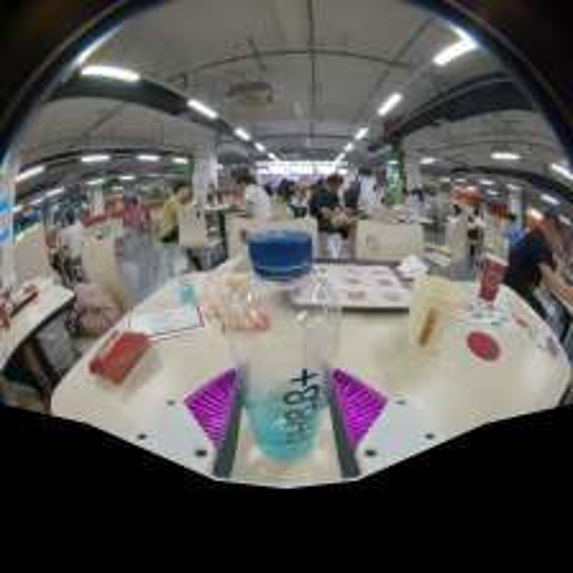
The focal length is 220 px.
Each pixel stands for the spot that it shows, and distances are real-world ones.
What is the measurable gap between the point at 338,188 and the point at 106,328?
8.616 feet

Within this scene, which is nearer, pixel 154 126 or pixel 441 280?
pixel 441 280

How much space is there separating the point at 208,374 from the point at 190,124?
6.510 m

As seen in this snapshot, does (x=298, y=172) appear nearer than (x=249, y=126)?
No

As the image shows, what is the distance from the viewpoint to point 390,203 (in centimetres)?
220.3

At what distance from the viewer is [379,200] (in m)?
2.229

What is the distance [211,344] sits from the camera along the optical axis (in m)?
0.342

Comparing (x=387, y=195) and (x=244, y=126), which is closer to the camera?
(x=387, y=195)

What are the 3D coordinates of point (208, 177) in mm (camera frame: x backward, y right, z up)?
(-6058, -2466, 3336)

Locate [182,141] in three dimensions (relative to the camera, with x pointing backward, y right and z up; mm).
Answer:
(-5284, -3264, 4453)

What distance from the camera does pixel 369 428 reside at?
2.93 inches

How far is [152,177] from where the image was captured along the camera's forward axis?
6056 millimetres

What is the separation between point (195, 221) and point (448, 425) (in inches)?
89.47

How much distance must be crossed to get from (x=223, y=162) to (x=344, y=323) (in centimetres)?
815.1

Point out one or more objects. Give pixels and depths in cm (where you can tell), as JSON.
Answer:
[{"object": "water bottle", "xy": [285, 346]}, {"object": "cup", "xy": [436, 315], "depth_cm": 26.2}, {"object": "white counter", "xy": [487, 384]}]

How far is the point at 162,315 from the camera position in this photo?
0.410 m

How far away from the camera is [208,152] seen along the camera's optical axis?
18.720 feet

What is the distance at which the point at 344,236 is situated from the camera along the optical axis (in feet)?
8.462
